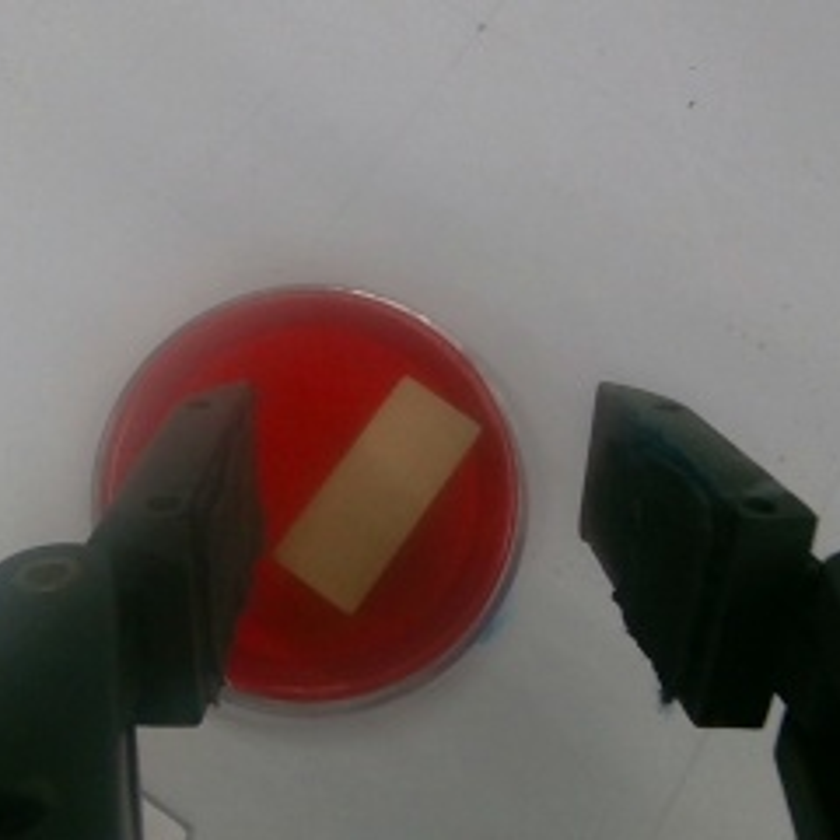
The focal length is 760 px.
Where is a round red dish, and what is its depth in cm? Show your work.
Pixel: (313, 502)
Opposite edges: (198, 320), (450, 656)
Size in pixels = √((450 − 198)² + (656 − 320)²) = 420 px
True size ≈ 7.7 cm
Depth = focal length × true size / size in pixels = 760 × 7.7 / 420 = 13.9 cm
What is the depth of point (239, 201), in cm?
16.9
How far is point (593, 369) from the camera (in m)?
0.162
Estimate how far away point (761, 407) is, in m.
0.161
